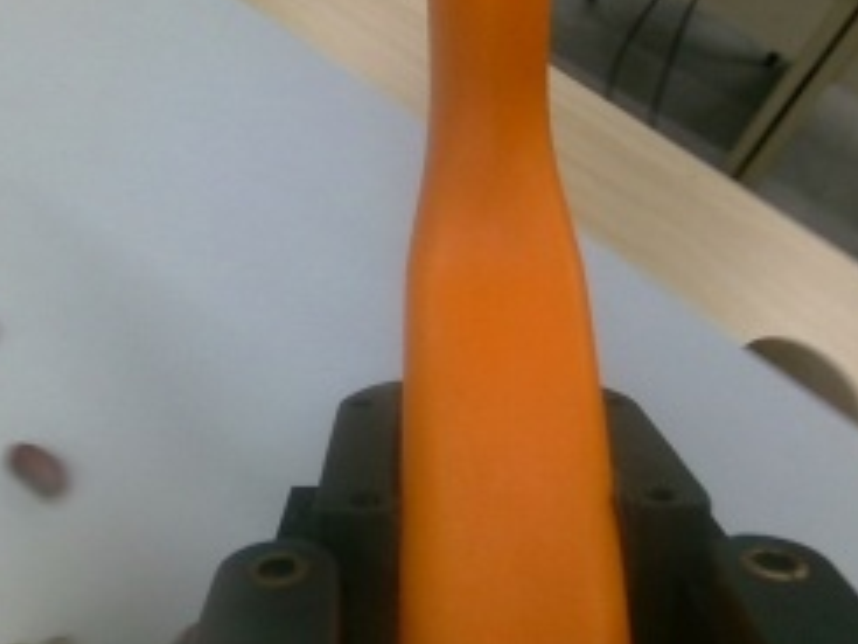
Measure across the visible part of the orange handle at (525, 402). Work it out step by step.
Actual span ~ 2.2 cm
Endpoints: (404, 402), (600, 402)
Span in the image = 600 - 404 = 196 px
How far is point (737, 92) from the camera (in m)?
1.55
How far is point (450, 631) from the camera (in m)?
0.07
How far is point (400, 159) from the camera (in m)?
0.25
